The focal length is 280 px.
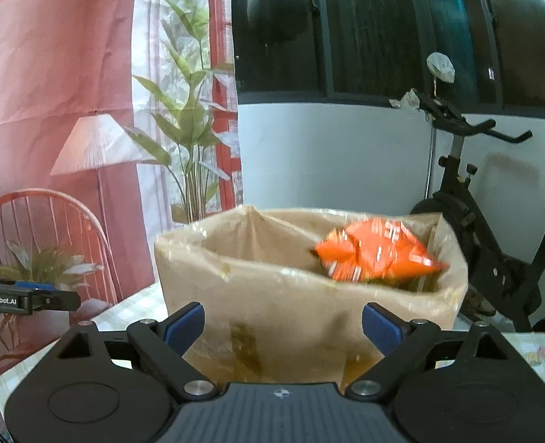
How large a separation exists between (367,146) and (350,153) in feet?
0.337

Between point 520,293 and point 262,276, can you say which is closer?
point 262,276

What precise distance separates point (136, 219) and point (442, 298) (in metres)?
0.650

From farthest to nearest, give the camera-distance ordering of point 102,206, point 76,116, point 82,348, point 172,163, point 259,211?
point 172,163 → point 102,206 → point 76,116 → point 259,211 → point 82,348

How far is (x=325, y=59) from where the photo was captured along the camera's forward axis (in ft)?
4.211

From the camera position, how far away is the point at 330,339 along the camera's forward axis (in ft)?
0.631

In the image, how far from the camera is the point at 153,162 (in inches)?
25.75

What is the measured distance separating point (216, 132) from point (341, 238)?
0.667 meters

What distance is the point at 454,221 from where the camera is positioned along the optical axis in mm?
1047

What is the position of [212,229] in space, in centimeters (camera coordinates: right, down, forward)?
(-7.8, 1.0, 36.4)

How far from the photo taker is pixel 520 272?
0.752m

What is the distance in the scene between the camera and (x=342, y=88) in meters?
1.360

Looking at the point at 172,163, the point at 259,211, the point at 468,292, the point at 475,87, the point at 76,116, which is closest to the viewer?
the point at 259,211

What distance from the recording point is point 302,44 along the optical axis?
1300mm

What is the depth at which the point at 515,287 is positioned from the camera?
2.526 feet

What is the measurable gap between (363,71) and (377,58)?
153 mm

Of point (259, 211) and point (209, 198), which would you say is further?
point (209, 198)

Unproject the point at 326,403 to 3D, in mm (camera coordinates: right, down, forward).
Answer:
(11, 37, 49)

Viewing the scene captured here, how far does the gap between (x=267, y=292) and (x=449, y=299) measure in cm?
13.0

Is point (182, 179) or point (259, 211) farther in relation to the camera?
point (182, 179)

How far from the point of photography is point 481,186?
1129mm

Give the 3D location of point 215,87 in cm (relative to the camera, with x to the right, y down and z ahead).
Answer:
(-17.1, -40.1, 77.6)

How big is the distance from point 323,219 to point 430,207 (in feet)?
3.506
